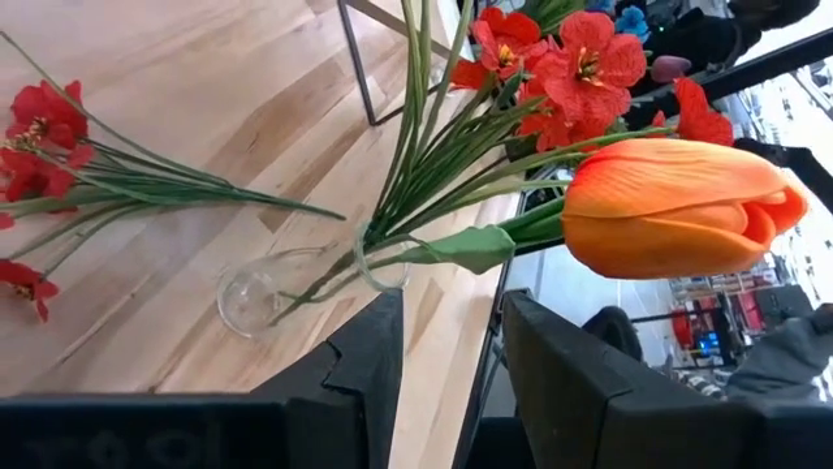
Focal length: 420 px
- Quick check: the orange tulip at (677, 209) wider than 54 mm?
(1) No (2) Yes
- (1)
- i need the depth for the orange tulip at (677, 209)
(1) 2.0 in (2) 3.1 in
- (2)
